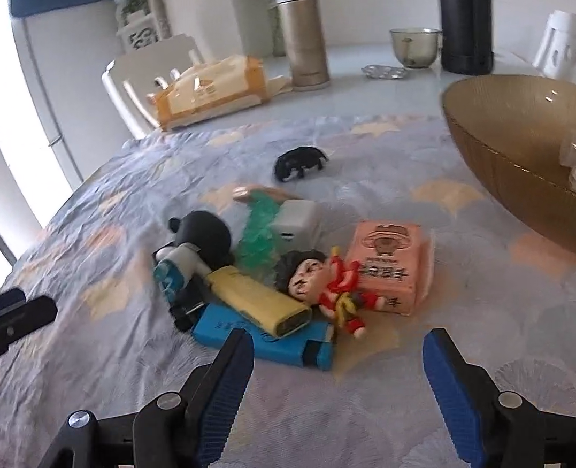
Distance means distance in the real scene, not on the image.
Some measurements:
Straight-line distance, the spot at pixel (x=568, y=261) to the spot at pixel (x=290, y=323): 18.1 cm.
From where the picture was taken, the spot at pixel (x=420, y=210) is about 22.7 cm away.
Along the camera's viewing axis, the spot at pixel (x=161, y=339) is 18.8 cm out.
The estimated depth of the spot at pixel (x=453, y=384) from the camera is 7.3 cm.
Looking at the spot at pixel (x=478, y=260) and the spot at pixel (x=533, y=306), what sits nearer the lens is the spot at pixel (x=533, y=306).
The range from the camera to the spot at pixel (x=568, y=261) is 15.6 cm.
